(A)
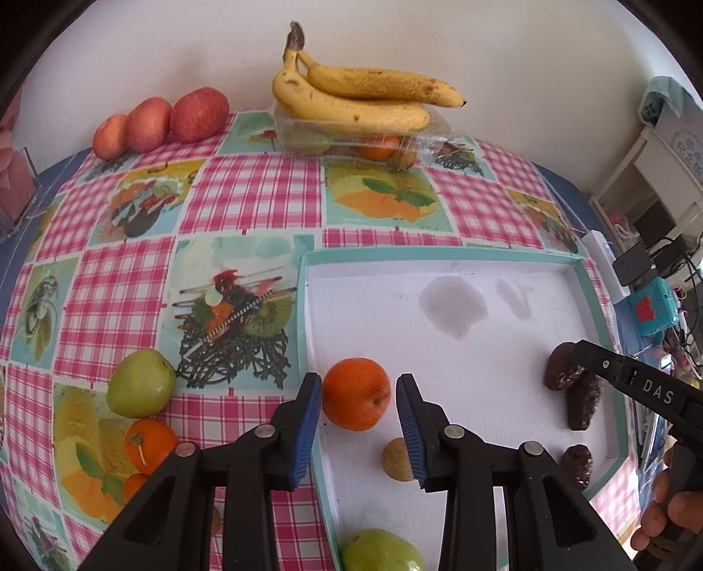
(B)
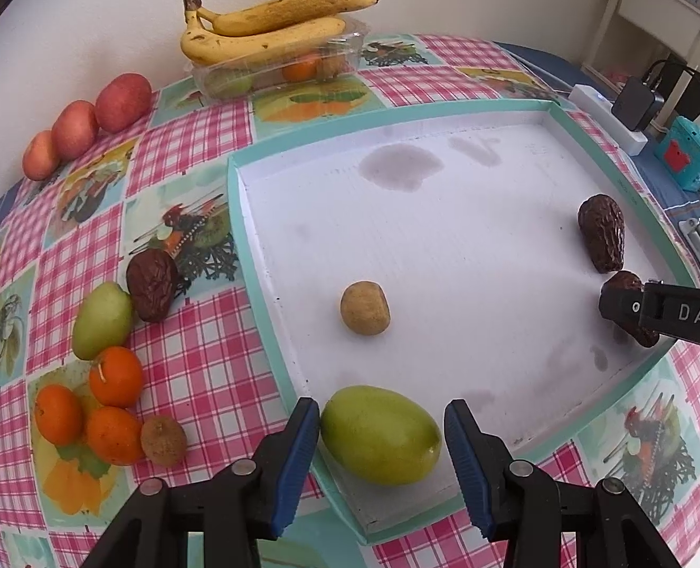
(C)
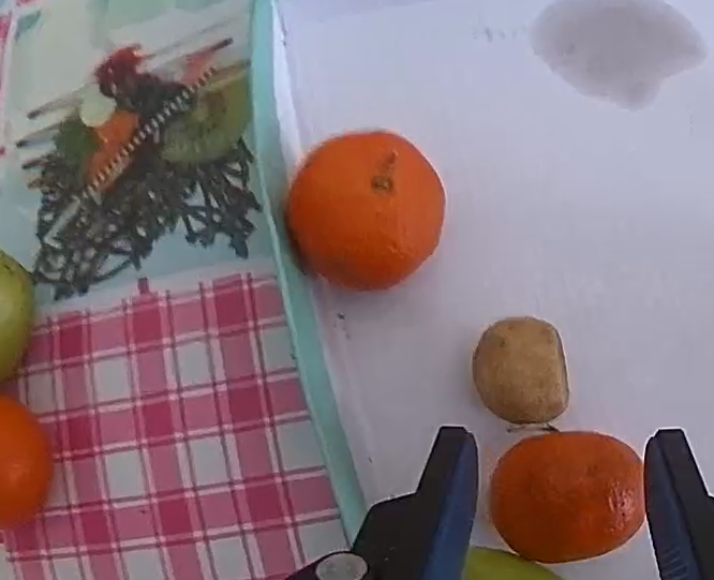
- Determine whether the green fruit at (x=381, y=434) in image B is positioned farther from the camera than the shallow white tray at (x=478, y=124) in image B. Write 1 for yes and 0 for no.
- 0
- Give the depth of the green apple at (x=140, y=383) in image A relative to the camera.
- 4.3 in
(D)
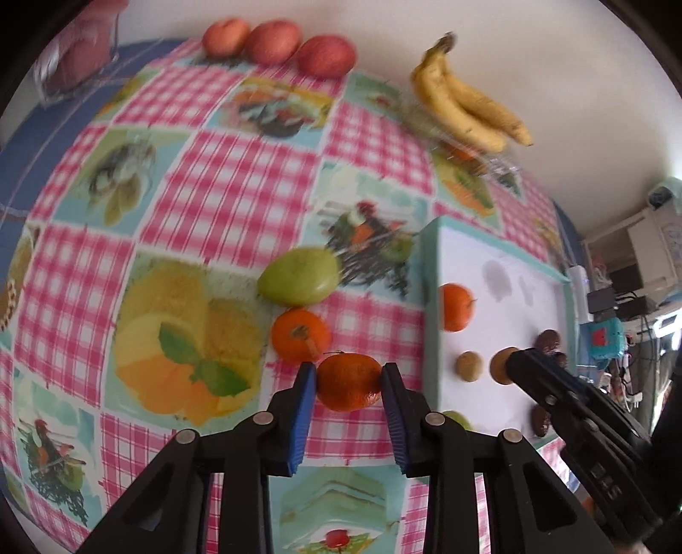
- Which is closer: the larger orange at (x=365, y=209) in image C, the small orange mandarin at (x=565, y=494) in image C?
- The small orange mandarin
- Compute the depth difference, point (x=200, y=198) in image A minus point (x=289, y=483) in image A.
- 5.4 in
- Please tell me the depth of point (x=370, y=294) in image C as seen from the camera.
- 6.9 in
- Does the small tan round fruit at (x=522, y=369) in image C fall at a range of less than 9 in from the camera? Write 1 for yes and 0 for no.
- 1
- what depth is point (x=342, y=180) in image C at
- 5.9 in
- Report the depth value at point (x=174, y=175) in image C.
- 7.8 in
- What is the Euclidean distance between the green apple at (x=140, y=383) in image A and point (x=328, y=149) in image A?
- 10.1 in
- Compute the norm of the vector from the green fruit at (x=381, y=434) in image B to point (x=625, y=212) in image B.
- 10.7 in
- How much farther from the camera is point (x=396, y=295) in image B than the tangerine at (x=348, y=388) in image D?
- 2.3 in
